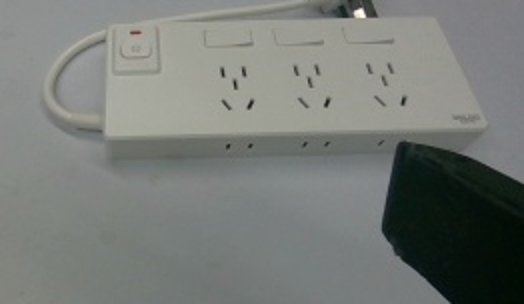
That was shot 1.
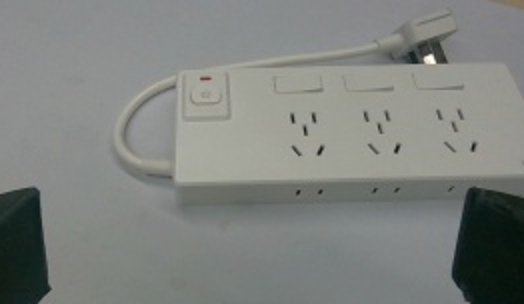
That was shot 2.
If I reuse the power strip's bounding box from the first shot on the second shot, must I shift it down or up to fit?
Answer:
down
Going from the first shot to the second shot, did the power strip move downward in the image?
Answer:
yes
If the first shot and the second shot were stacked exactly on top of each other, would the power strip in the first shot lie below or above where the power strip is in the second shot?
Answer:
above
